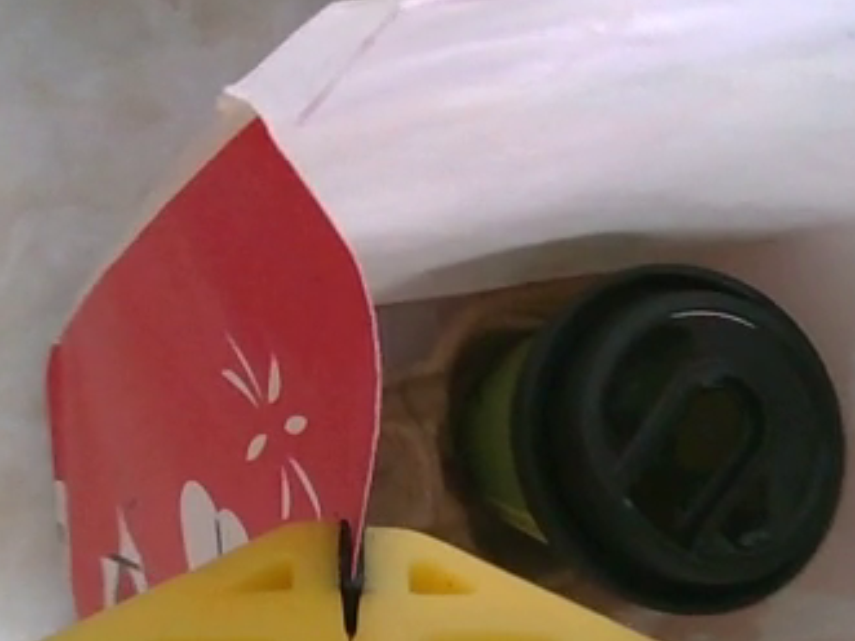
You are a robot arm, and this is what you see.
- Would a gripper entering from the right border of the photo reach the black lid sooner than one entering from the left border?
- Yes
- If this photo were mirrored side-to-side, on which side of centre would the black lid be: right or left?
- Left
